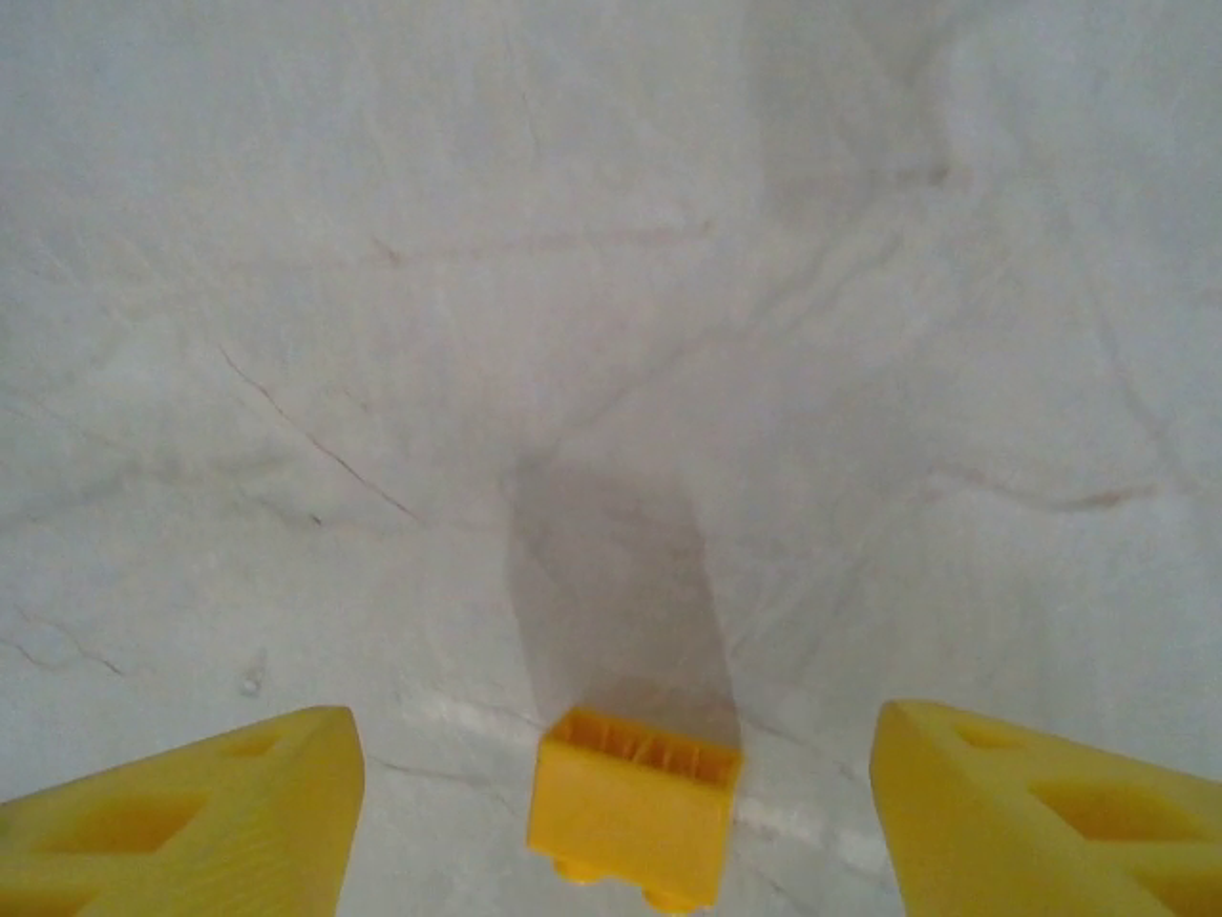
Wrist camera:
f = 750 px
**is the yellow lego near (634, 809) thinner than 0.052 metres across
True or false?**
true

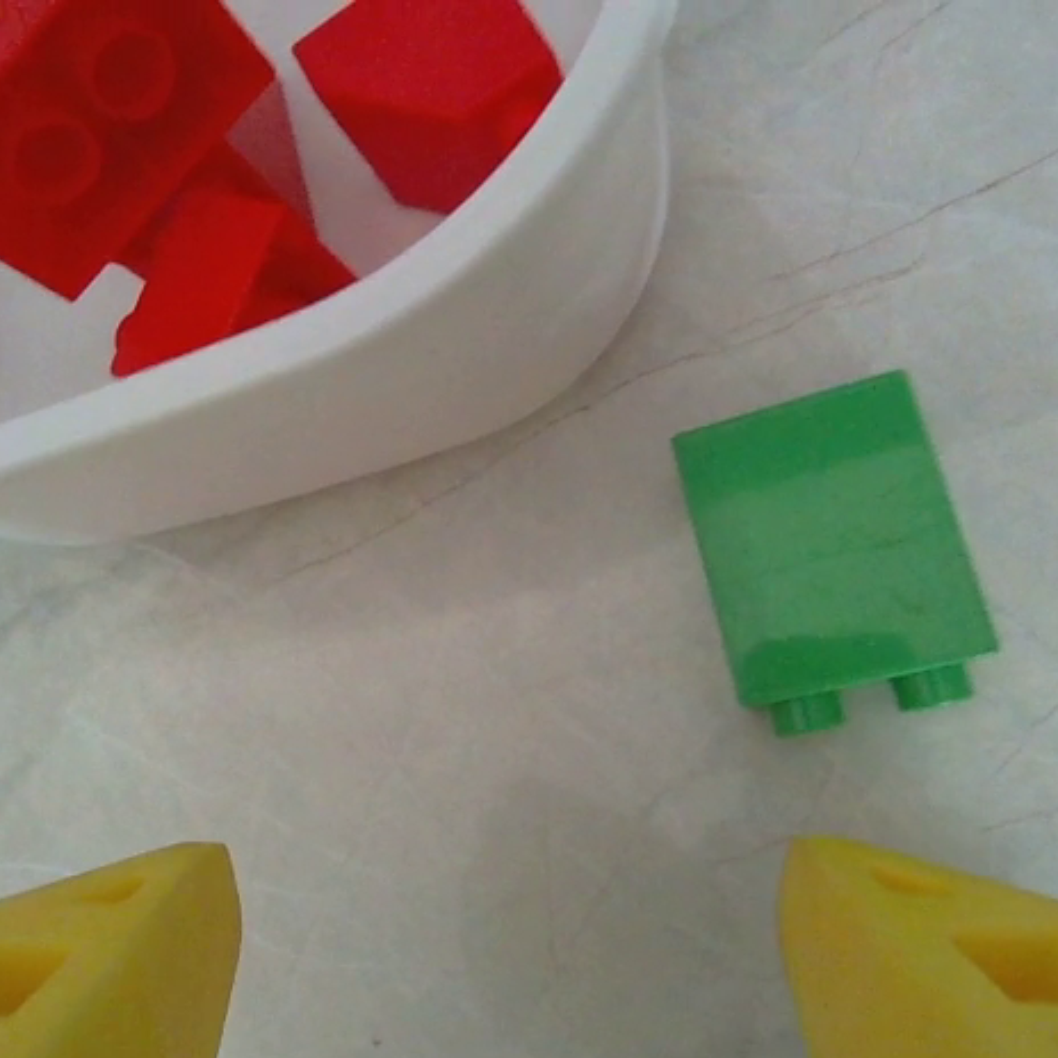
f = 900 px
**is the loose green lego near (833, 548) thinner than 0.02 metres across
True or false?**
false

